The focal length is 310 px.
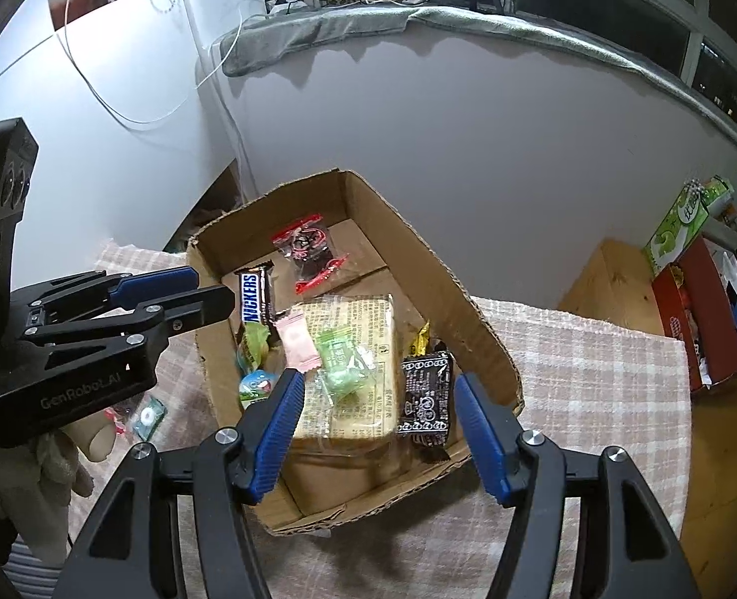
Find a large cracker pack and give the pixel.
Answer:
(360, 332)

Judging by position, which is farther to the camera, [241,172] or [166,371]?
[241,172]

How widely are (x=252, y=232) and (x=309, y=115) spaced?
0.43m

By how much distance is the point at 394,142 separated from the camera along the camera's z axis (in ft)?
1.89

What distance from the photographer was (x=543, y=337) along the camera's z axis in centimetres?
23.2

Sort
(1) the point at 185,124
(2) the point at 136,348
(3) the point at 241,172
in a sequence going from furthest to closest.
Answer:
(3) the point at 241,172, (1) the point at 185,124, (2) the point at 136,348

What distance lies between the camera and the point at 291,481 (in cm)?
18.9

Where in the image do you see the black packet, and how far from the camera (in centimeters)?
(425, 397), 16.7 centimeters

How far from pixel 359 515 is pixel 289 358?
11.5cm

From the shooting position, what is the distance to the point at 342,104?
0.53 metres

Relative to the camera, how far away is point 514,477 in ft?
0.20

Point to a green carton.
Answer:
[684, 223]

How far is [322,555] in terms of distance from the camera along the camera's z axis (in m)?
0.16

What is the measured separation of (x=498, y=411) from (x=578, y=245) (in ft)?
2.53

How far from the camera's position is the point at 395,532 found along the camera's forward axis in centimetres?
16.7

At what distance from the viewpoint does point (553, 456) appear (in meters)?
0.06

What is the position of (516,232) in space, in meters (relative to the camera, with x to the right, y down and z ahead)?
(0.363, -0.165, 0.680)

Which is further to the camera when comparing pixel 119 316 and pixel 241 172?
pixel 241 172

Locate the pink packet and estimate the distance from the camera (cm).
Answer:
(298, 342), 21.1 cm

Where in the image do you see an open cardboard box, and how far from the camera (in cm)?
(405,232), 23.2 cm

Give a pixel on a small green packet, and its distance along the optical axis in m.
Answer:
[148, 417], 0.218 m

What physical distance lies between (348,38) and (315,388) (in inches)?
22.25

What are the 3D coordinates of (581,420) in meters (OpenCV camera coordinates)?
(0.170, 0.098, 0.189)
